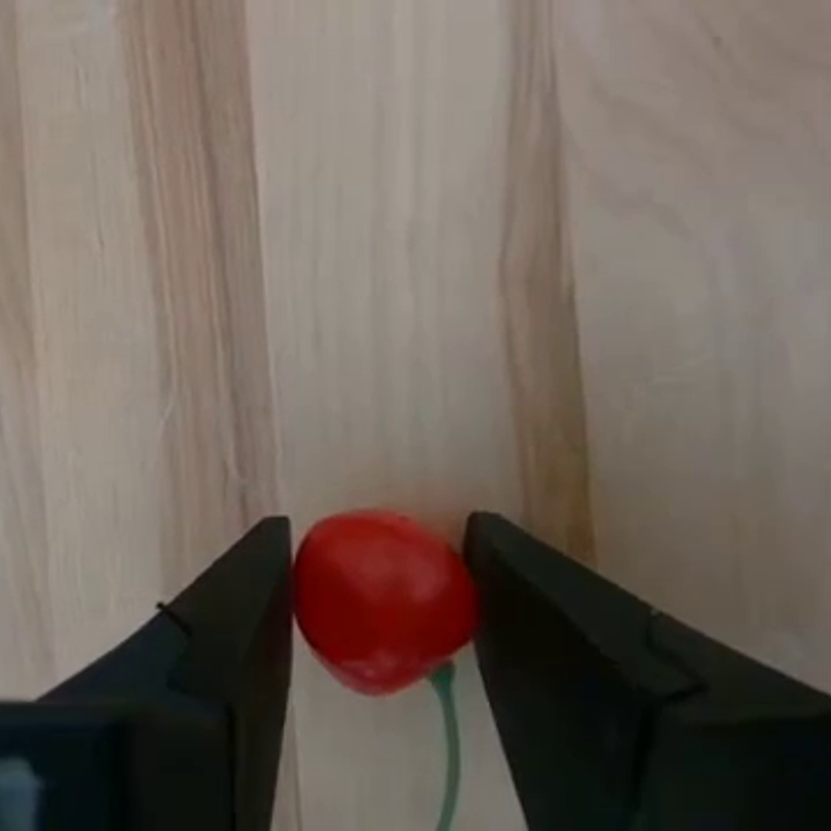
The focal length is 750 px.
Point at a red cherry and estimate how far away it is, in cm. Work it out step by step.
Pixel: (384, 587)
Opposite edges: (327, 520), (433, 668)
Size in pixels = √((433 − 327)² + (668 − 520)²) = 182 px
Physical size ≈ 2.3 cm
Depth = focal length × physical size / size in pixels = 750 × 2.3 / 182 = 9.5 cm
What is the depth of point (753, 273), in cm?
8.8
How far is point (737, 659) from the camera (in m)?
0.064
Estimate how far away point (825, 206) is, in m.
0.086
